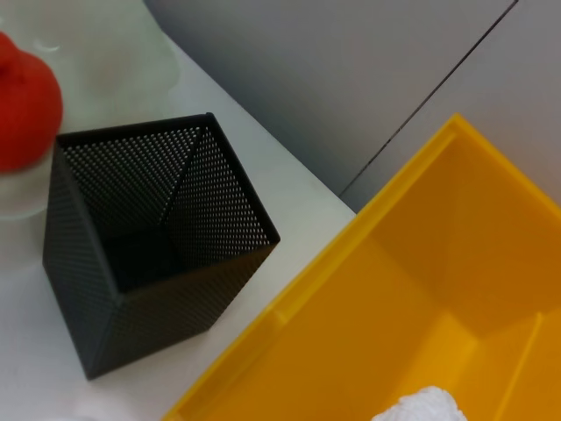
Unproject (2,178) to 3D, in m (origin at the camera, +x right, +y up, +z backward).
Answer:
(-0.156, 0.018, -0.294)

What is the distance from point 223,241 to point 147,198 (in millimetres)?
50

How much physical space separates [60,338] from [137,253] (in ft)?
0.198

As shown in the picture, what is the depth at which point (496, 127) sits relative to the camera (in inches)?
13.69

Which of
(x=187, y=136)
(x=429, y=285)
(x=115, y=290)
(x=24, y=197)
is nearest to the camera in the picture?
(x=115, y=290)

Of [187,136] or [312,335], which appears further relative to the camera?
[312,335]

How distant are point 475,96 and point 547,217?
8.9 centimetres

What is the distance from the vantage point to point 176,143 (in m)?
0.254

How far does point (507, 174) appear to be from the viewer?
32.1cm

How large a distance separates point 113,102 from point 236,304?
0.517 feet

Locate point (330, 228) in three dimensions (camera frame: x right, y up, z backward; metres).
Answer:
(0.032, -0.012, -0.384)

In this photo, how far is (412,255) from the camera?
373 millimetres

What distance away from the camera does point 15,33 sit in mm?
357

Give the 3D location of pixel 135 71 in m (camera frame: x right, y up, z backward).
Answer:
(-0.101, 0.094, -0.358)

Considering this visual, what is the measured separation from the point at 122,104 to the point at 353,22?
16.6 cm

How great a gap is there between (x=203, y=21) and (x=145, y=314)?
29.2 cm

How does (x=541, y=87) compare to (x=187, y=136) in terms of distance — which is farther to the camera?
(x=541, y=87)

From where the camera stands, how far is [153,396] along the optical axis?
275mm

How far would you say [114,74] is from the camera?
14.17 inches

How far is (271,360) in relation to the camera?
0.308m

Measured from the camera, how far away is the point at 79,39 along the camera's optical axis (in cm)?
36.4

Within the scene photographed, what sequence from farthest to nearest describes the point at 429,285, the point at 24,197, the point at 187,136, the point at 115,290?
1. the point at 429,285
2. the point at 24,197
3. the point at 187,136
4. the point at 115,290

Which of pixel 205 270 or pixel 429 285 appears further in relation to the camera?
pixel 429 285
